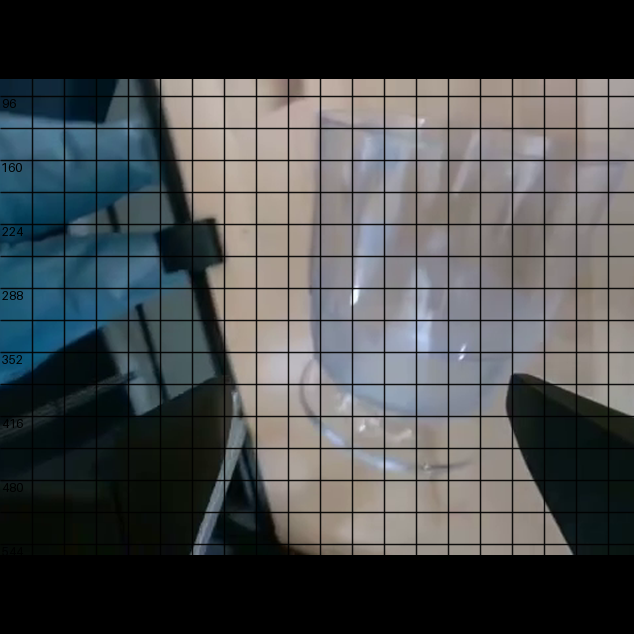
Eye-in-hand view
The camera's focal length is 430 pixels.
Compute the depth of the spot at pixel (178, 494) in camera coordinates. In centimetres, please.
7.7

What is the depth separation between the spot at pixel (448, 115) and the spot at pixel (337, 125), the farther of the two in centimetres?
2.3

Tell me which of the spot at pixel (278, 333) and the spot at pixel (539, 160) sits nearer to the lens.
spot at pixel (539, 160)

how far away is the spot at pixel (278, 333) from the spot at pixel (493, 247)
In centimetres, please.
11.5

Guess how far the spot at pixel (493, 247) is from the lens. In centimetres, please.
13.4

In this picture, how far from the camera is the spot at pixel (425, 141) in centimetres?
13.7

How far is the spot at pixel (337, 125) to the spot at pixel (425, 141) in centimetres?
3.6

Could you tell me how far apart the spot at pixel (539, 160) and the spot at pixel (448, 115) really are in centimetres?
3.2

